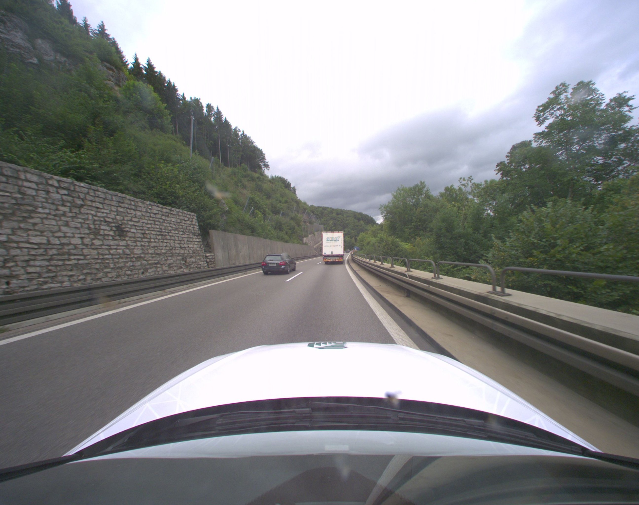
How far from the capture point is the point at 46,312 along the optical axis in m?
5.89

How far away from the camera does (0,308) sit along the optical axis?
16.6 ft

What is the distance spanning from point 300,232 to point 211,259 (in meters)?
49.6

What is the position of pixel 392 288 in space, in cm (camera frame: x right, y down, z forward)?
(248, 135, 871)

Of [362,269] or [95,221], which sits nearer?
[95,221]

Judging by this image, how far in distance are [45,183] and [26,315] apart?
3.81 metres

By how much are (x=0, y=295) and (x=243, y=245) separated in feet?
49.2

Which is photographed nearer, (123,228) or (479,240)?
(123,228)

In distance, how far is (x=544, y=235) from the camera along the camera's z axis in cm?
925

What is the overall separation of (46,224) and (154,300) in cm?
342

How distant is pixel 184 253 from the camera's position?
41.1 ft

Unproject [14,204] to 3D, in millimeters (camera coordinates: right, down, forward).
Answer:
(-7835, -1158, 6051)

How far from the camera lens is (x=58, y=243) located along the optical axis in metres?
6.82

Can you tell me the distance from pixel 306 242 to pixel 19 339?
60.2m

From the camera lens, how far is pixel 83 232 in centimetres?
763

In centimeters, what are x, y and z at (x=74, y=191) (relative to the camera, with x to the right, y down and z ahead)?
(-795, -189, 763)

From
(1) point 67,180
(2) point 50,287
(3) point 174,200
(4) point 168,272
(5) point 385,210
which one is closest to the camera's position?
(2) point 50,287

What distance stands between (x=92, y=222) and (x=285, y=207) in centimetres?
6232

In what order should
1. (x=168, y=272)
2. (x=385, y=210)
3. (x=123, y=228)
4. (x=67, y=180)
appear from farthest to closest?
(x=385, y=210) > (x=168, y=272) > (x=123, y=228) > (x=67, y=180)

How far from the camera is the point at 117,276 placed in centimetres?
849

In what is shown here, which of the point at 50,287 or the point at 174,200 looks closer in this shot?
the point at 50,287

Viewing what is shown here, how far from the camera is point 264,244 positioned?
26.0 m

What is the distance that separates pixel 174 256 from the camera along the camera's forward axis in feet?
38.3
